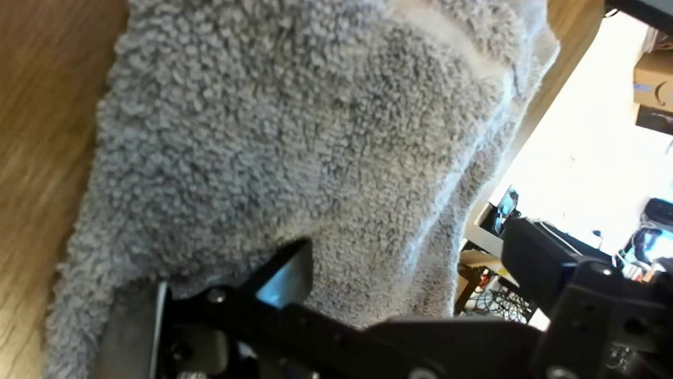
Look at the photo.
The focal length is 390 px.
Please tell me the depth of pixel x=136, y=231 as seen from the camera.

0.106 metres

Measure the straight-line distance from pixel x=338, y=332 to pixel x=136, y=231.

0.062 metres

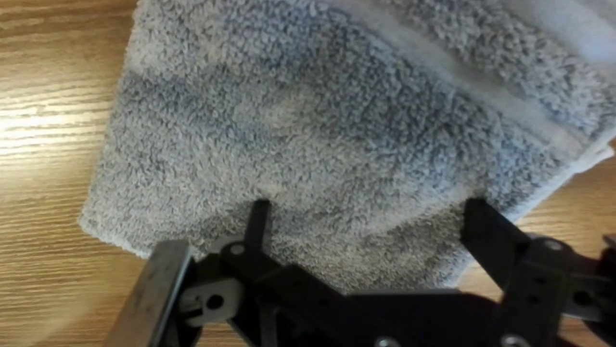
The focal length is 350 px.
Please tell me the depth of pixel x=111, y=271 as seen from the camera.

0.203 metres

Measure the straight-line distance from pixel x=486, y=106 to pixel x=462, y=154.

0.020 metres

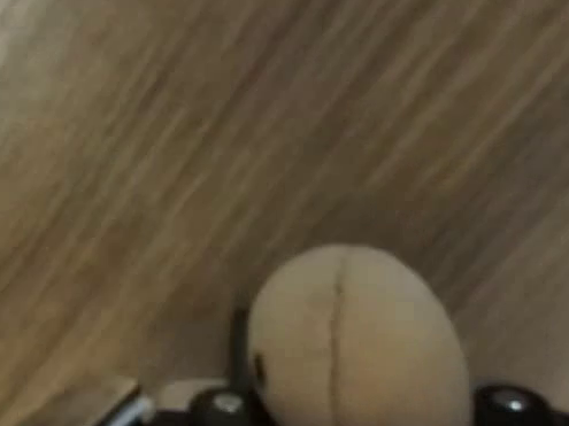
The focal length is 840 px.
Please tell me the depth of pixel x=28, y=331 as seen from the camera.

0.167 metres

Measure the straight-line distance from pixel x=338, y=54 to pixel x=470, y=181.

0.036 metres

